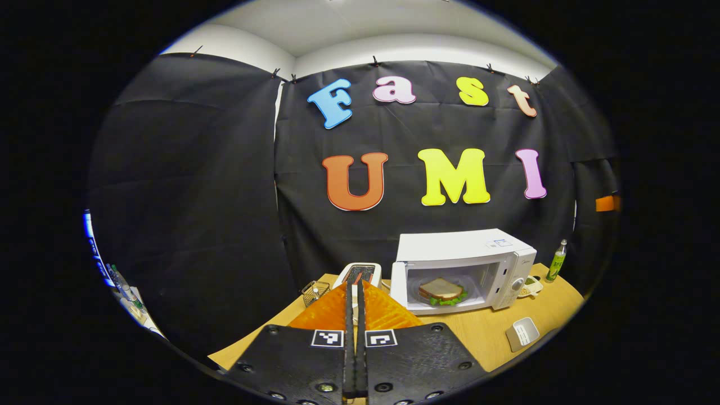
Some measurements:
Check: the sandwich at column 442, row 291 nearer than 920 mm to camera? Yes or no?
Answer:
yes
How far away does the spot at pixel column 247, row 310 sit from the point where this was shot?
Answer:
622 mm
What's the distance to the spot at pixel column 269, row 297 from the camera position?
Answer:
738 mm
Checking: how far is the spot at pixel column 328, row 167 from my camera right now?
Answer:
839 mm
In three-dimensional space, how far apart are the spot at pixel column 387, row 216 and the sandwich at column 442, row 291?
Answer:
448 mm
